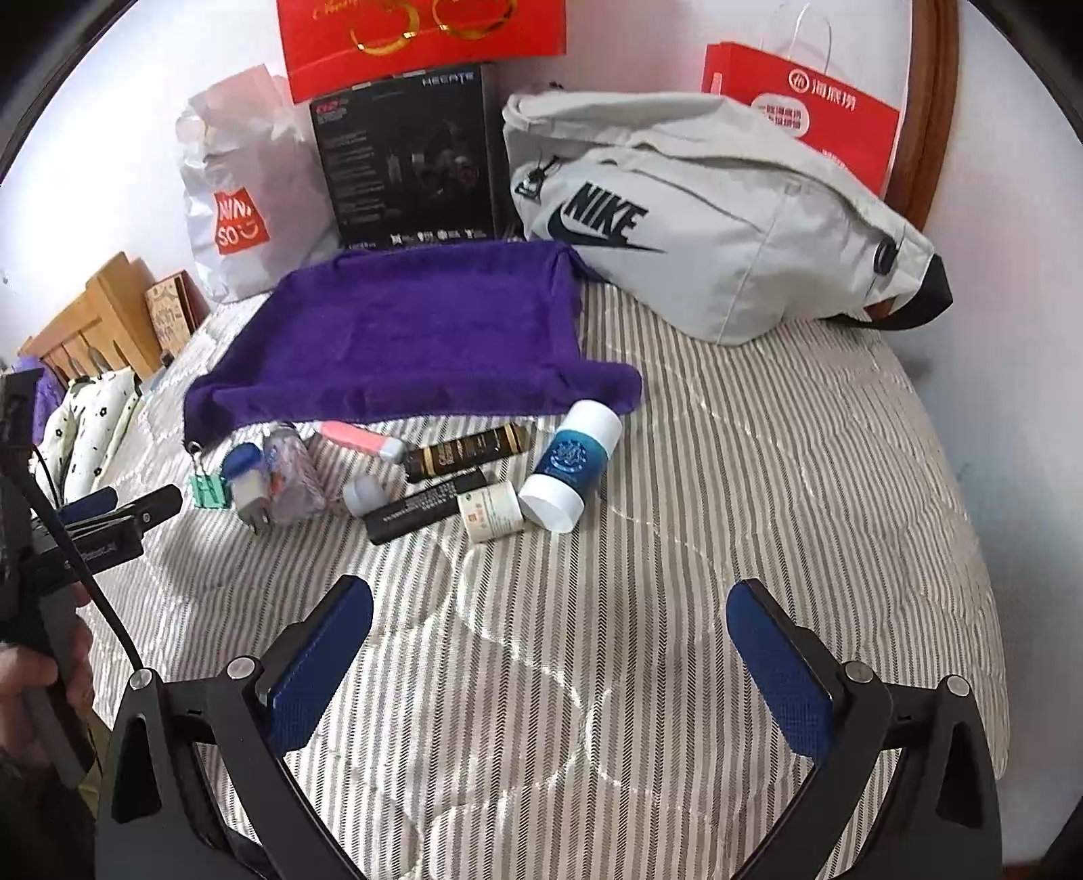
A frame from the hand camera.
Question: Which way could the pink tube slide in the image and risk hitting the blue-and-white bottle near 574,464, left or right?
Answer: Right

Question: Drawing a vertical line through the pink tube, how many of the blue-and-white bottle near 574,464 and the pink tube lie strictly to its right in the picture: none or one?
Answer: One

